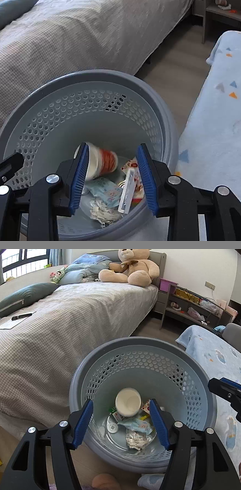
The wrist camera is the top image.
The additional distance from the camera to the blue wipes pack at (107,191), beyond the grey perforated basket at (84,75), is 8 cm.
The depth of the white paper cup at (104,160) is 36 cm.
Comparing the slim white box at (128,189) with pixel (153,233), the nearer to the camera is pixel (153,233).
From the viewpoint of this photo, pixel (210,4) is 91 cm away.
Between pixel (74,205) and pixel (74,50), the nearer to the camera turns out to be pixel (74,205).
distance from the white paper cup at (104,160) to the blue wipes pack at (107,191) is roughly 7 cm
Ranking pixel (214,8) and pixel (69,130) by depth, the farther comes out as pixel (214,8).
